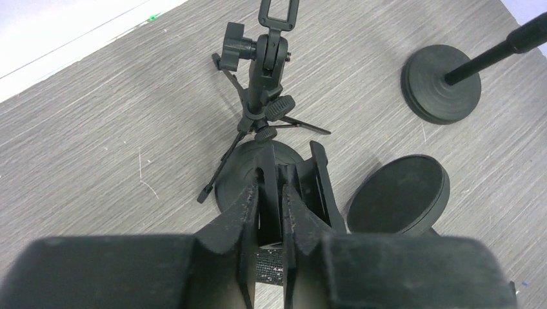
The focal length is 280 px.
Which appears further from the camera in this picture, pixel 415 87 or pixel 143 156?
pixel 415 87

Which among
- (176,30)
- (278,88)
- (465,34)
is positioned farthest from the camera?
(465,34)

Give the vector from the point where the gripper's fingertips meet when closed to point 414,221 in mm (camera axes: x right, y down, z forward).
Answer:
(123, 38, 88)

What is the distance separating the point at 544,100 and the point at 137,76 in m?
0.556

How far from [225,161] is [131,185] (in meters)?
0.109

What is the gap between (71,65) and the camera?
1.044 feet

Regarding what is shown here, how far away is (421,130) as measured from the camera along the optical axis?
0.366m

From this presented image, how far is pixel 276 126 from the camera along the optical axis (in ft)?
1.102

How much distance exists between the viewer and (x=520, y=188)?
37.3 centimetres

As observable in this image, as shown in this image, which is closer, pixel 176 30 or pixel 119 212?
pixel 119 212

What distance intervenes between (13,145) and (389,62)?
1.504 feet

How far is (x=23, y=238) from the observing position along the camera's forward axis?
28.9 cm

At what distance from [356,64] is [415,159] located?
14.9cm

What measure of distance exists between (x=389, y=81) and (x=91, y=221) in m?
0.398

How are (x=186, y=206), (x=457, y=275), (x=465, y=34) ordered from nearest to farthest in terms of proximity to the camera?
(x=457, y=275) → (x=186, y=206) → (x=465, y=34)

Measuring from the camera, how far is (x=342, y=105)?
14.00 inches

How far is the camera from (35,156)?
0.986 feet

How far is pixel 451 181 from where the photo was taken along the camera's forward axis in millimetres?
361

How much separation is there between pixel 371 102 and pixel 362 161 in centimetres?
7.9

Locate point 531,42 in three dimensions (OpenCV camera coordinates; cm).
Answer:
(23.8, -10.5, 25.5)

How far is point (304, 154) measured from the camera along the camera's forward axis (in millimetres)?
340

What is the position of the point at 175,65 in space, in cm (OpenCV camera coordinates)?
(-11.7, -11.0, 33.4)

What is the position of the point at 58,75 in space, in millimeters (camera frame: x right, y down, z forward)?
(-246, -92, 315)

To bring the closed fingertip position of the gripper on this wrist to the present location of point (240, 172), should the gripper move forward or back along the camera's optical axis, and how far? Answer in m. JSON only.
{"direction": "forward", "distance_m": 0.160}

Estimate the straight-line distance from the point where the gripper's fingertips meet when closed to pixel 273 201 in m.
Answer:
0.020

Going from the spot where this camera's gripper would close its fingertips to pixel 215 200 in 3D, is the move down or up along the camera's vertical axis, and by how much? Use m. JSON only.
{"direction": "down", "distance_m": 0.033}

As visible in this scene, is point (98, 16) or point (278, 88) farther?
point (98, 16)
